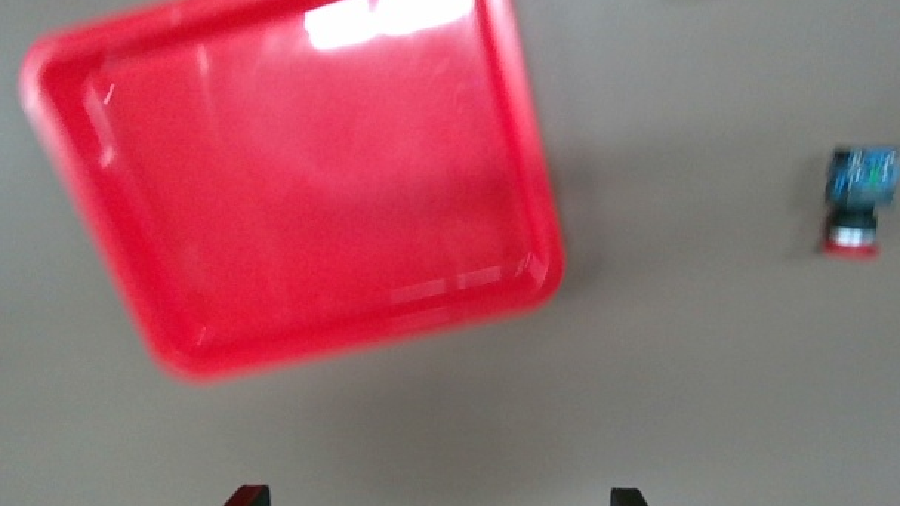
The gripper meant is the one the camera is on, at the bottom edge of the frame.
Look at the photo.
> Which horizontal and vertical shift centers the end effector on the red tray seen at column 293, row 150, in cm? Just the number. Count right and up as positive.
[-12.6, +13.7]
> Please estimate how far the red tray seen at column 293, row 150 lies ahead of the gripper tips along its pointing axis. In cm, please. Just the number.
27.1
